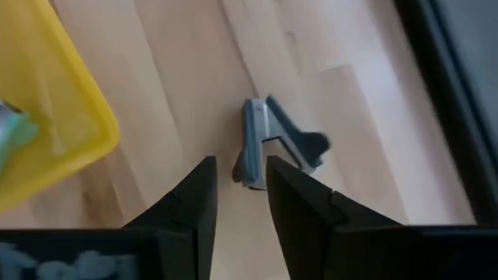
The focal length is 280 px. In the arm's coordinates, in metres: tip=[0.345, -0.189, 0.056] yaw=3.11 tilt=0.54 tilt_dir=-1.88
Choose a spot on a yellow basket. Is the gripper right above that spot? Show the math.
Yellow basket: at (25, 107)
Going straight down, the gripper lands at: (221, 170)
Offset right in the picture: about -0.109 m
Offset up in the picture: about 0.033 m
Picture right, in the arm's axes = (cos(yaw), sin(yaw)) = (cos(3.11), sin(3.11)) = (-1.000, 0.032)
Picture up, in the arm's axes = (-sin(yaw), cos(yaw)) = (-0.032, -1.000)
Move = offset right * picture right + offset up * picture up = -0.109 * (-1.000, 0.032) + 0.033 * (-0.032, -1.000) = (0.108, -0.036) m
Goal = tip + move = (0.345, -0.189) + (0.108, -0.036) = (0.453, -0.225) m
Length of the move = sqrt(0.108^2 + (-0.036)^2) = 0.114 m
Lined up (within 0.02 m)? 0.114 >= 0.02, so no
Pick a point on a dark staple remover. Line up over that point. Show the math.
Dark staple remover: at (255, 134)
Going straight down, the gripper lands at: (221, 170)
Offset right in the picture: about 0.016 m
Offset up in the picture: about 0.021 m
Picture right, in the arm's axes = (cos(yaw), sin(yaw)) = (cos(3.11), sin(3.11)) = (-1.000, 0.032)
Picture up, in the arm's axes = (-sin(yaw), cos(yaw)) = (-0.032, -1.000)
Move = offset right * picture right + offset up * picture up = 0.016 * (-1.000, 0.032) + 0.021 * (-0.032, -1.000) = (-0.017, -0.020) m
Goal = tip + move = (0.345, -0.189) + (-0.017, -0.020) = (0.328, -0.209) m
Length of the move = sqrt((-0.017)^2 + (-0.020)^2) = 0.026 m
Lined up before the move (within 0.02 m)? 0.026 >= 0.02, so no
